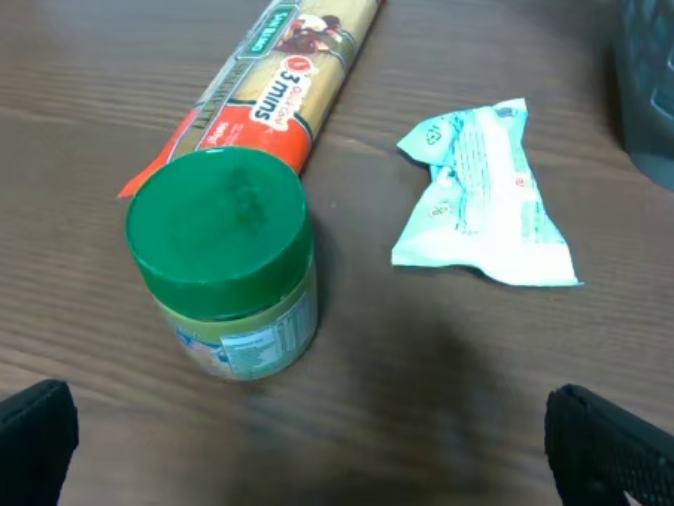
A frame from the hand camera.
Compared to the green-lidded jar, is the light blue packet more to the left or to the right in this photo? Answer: right
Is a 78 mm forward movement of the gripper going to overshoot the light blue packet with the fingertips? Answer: no
